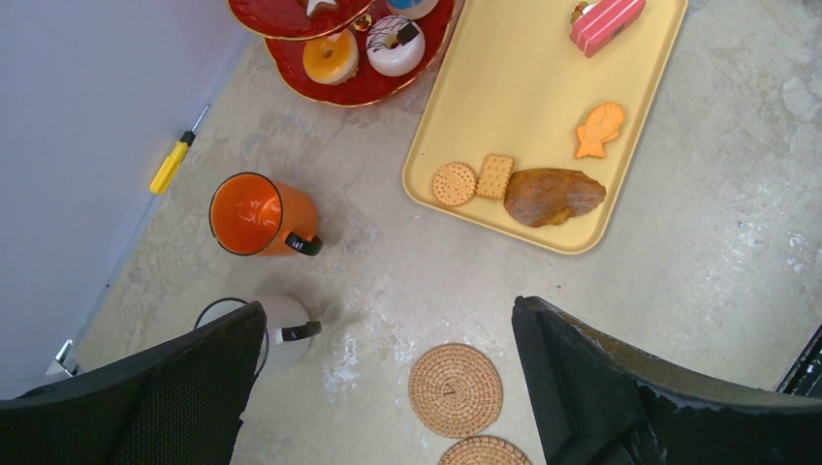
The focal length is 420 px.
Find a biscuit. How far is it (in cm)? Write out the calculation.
Position in the image: (497, 164)
Edge pixels: (489, 199), (500, 155)
Size in pixels = √((500 − 489)² + (199 − 155)²) = 45 px
Actual size ≈ 4.9 cm
Distance = focal length × actual size ÷ size in pixels = 420 × 4.9 ÷ 45 = 45.7 cm
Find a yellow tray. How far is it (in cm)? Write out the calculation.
Position in the image: (521, 86)
Edge pixels: (444, 62), (639, 133)
Size in pixels = √((639 − 444)² + (133 − 62)²) = 208 px
Actual size ≈ 22.3 cm
Distance = focal length × actual size ÷ size in pixels = 420 × 22.3 ÷ 208 = 45.0 cm
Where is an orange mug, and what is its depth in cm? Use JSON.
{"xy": [261, 212], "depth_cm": 49.7}
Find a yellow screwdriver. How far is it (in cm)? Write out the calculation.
Position in the image: (175, 157)
Edge pixels: (154, 194), (208, 104)
Size in pixels = √((208 − 154)² + (194 − 104)²) = 105 px
Actual size ≈ 14.3 cm
Distance = focal length × actual size ÷ size in pixels = 420 × 14.3 ÷ 105 = 57.2 cm
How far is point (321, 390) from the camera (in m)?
0.483
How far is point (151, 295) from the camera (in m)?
0.553
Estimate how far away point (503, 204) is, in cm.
44.7
